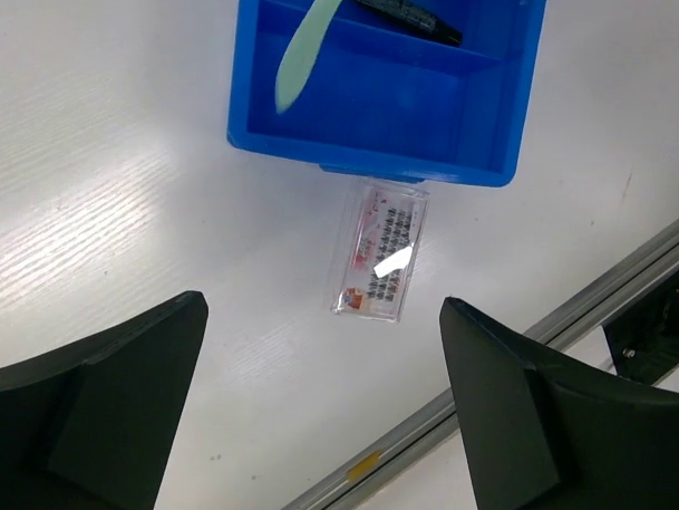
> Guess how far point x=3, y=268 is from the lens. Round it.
29 cm
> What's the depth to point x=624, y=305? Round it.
47 cm
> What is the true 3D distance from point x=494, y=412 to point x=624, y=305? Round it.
46 cm
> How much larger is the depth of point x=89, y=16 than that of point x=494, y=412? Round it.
18 cm
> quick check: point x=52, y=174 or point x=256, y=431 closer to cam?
Point x=52, y=174
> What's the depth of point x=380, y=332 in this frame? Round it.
39 cm
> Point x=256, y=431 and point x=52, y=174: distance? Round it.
25 cm
